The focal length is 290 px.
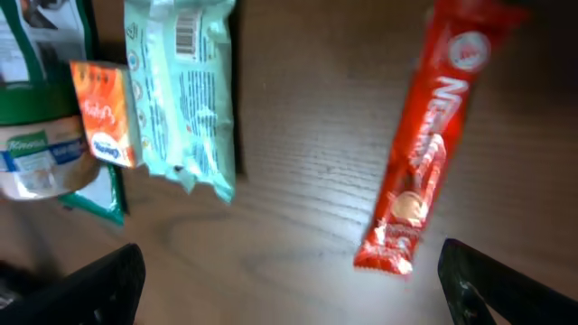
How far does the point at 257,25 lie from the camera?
170mm

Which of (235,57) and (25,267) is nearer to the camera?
(235,57)

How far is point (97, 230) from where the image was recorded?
328 millimetres

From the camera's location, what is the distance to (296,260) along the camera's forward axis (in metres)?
0.219

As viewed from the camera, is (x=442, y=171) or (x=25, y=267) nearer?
(x=442, y=171)

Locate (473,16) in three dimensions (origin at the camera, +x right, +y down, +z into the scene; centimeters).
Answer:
(7.4, -5.7, 11.4)

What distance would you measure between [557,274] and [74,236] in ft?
1.480

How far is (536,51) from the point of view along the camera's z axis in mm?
123

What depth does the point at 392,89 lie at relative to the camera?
0.498 feet

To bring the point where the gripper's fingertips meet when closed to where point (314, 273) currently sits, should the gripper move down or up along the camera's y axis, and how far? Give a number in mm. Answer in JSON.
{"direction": "down", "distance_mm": 48}

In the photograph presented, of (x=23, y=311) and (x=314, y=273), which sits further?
(x=314, y=273)

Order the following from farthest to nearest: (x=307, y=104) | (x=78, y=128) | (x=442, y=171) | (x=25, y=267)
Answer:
1. (x=25, y=267)
2. (x=78, y=128)
3. (x=307, y=104)
4. (x=442, y=171)

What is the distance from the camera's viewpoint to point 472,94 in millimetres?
137

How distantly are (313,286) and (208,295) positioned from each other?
0.119 meters

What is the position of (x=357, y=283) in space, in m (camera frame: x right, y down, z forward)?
(0.049, 0.085, 0.203)

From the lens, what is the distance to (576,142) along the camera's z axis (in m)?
0.128

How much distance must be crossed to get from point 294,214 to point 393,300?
0.285 ft

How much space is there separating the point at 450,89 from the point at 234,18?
125 millimetres

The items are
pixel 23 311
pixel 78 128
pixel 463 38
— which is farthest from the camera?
pixel 78 128

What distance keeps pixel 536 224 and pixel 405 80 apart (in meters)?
0.097

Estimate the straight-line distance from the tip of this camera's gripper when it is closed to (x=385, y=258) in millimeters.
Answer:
102

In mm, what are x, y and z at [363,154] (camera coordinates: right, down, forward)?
(45, -4, 170)

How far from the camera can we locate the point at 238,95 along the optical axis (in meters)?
0.191

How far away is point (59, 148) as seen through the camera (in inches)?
8.54

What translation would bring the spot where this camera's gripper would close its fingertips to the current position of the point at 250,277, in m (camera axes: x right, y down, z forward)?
(-0.030, 0.064, 0.152)

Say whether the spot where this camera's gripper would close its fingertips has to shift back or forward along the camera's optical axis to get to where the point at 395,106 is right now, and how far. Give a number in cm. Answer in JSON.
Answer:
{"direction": "forward", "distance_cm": 5.9}

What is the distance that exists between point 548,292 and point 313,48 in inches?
5.52
